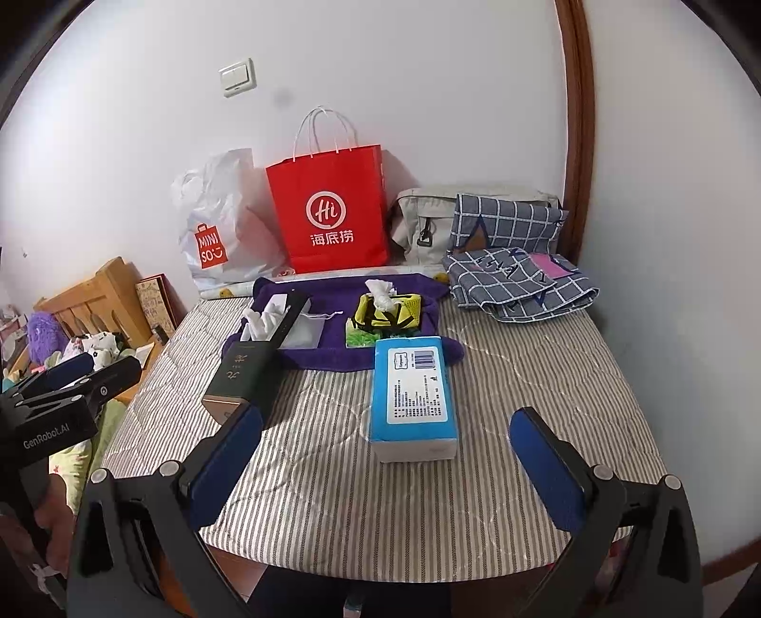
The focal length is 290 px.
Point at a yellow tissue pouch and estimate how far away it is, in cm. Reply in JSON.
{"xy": [405, 316], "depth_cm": 44.4}
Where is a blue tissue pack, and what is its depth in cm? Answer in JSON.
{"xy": [413, 423], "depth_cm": 29.1}
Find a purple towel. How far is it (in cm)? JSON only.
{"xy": [328, 294], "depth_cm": 58.5}
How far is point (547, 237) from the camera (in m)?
0.557
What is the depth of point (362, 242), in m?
0.616
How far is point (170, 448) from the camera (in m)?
0.332
